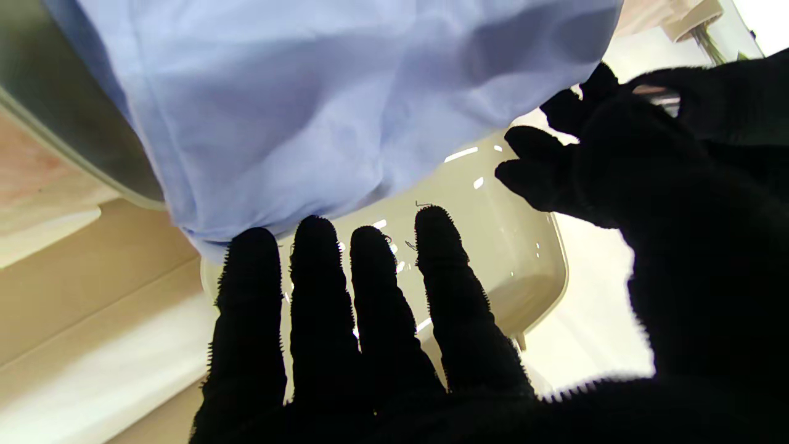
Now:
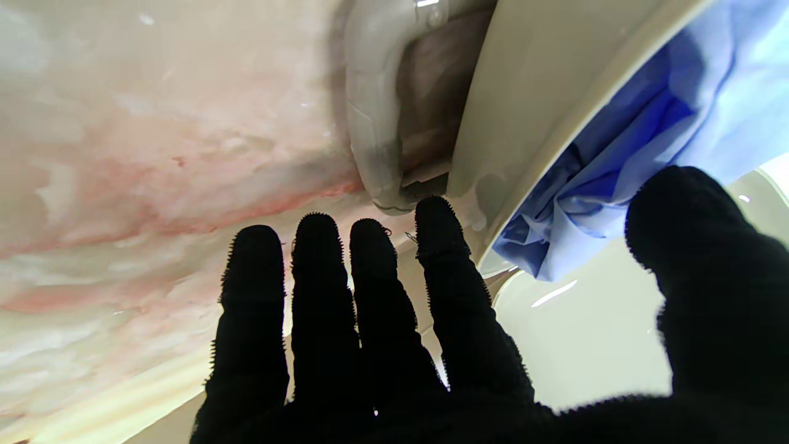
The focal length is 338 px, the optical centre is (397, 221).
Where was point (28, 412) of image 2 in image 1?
out of view
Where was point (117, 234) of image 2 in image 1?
out of view
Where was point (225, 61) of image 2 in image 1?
out of view
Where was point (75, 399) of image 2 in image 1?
out of view
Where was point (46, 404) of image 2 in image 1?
out of view
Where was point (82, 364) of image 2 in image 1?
out of view
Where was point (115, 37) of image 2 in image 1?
out of view
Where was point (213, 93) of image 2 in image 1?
out of view
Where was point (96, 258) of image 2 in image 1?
out of view
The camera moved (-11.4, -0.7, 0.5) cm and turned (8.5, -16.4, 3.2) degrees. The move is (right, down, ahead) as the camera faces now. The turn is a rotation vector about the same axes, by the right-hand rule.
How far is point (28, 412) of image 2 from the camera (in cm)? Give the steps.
In image 1: out of view, so can't triangulate
Depth ≈ 23.0 cm
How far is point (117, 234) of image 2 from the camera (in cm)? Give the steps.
In image 1: out of view, so can't triangulate
Depth ≈ 13.4 cm
